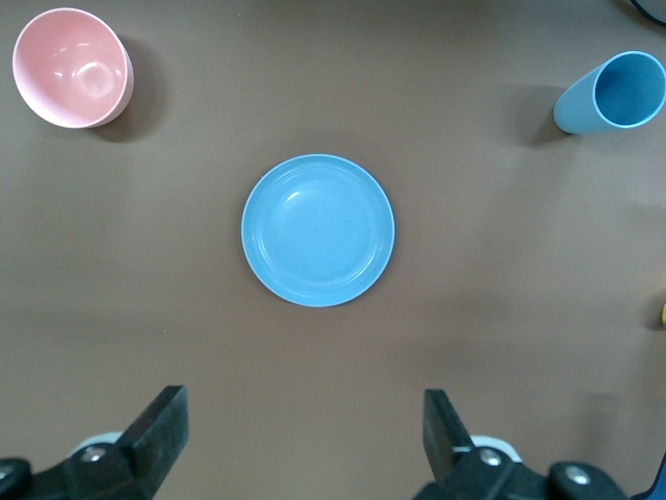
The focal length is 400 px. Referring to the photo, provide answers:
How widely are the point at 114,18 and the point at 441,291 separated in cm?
56.5

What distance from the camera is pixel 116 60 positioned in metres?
0.51

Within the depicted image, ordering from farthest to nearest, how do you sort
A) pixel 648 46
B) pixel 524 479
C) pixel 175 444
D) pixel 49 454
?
pixel 49 454 > pixel 648 46 > pixel 175 444 > pixel 524 479

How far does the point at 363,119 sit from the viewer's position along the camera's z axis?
1.746 feet

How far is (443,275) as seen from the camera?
0.56 metres

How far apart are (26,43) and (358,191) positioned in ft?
1.45

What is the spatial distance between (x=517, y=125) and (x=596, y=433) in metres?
0.46

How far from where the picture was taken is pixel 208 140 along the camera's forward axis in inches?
21.13

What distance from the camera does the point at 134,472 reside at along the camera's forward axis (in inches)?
4.40

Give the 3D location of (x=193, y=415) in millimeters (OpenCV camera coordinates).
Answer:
(-207, 238, 582)

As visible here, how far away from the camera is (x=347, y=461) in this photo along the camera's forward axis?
1.929ft

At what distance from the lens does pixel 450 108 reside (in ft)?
1.74

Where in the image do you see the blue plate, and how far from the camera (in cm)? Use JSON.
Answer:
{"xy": [318, 230], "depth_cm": 54.5}

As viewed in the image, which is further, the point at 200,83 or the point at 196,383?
the point at 196,383

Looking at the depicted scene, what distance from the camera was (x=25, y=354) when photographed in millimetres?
574

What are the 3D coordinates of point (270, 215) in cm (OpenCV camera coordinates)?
(-8.8, -4.9, 54.0)

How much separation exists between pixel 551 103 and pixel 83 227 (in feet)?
2.14

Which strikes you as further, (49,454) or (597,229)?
(49,454)
